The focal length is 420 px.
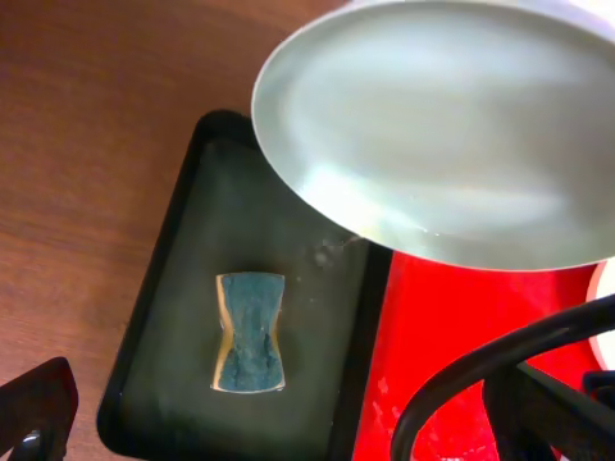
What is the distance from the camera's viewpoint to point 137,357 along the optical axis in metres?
0.317

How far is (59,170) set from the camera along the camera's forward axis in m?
0.336

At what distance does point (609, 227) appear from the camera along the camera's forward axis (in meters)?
0.206

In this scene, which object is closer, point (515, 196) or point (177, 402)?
point (515, 196)

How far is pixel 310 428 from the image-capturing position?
0.340 m

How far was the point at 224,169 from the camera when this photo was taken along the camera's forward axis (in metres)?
0.371

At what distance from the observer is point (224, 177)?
37.0 cm

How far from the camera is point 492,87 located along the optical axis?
6.69 inches

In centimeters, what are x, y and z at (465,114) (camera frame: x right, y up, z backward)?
(6.9, 5.1, -18.7)

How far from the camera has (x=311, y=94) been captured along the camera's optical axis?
0.204 metres

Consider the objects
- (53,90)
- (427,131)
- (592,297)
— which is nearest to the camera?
(427,131)

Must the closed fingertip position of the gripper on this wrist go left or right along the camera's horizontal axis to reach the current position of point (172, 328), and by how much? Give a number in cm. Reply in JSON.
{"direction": "left", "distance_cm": 10.2}

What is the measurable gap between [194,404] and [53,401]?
10.28 inches

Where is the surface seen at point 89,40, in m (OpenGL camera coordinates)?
(-0.201, 0.175, -0.369)

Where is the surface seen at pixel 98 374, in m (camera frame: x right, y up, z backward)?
(-0.162, -0.111, -0.310)

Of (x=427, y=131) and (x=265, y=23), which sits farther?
(x=265, y=23)

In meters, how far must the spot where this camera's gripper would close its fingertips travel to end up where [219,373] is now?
0.234

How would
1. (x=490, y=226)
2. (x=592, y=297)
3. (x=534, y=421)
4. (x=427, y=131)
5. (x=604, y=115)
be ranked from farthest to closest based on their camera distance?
(x=592, y=297) → (x=490, y=226) → (x=427, y=131) → (x=604, y=115) → (x=534, y=421)

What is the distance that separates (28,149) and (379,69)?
1.006ft

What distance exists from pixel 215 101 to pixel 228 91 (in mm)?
17

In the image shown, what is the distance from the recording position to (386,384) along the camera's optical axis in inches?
14.37

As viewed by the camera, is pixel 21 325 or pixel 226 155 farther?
pixel 226 155

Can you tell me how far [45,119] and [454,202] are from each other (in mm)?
334

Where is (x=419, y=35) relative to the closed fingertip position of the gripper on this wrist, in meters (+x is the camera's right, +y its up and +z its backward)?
(0.048, 0.107, -0.062)

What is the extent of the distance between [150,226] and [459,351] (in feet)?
0.983

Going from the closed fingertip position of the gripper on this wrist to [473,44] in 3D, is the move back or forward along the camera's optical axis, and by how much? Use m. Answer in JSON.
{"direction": "forward", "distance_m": 0.060}

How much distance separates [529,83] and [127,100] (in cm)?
32.5
